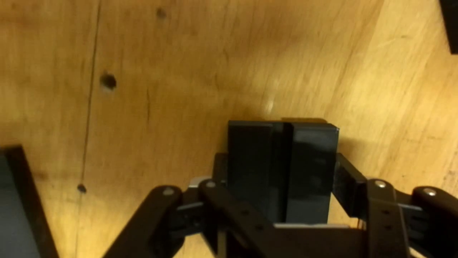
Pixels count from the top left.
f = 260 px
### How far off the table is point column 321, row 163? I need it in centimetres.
1.8

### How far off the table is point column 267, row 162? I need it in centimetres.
1.8

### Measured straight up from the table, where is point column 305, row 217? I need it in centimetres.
1.8

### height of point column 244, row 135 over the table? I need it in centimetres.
1.7

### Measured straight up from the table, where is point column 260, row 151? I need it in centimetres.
1.8

